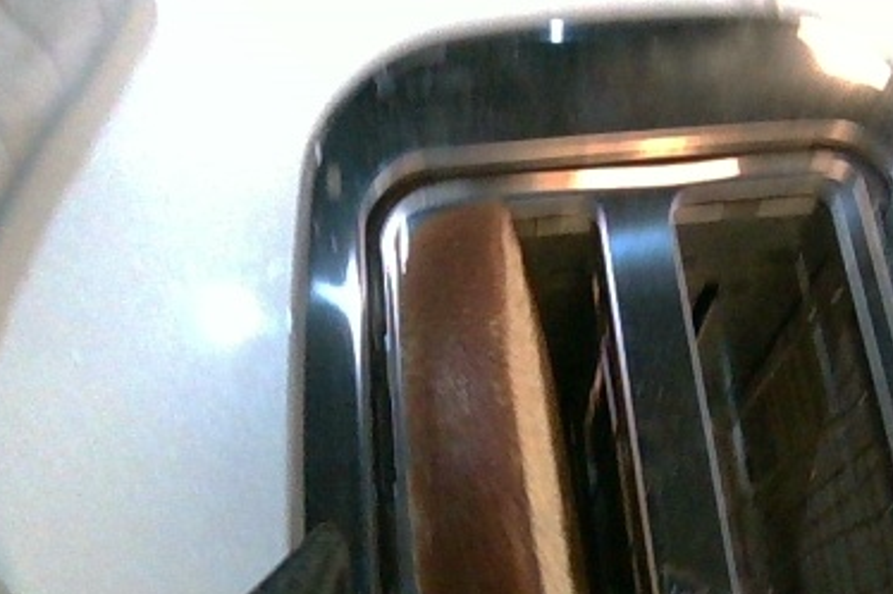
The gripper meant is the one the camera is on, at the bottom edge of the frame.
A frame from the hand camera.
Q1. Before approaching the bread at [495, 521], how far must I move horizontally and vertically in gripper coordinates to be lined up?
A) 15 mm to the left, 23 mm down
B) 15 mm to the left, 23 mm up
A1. A

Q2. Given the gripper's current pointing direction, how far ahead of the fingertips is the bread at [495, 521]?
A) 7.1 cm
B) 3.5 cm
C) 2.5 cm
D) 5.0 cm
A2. B

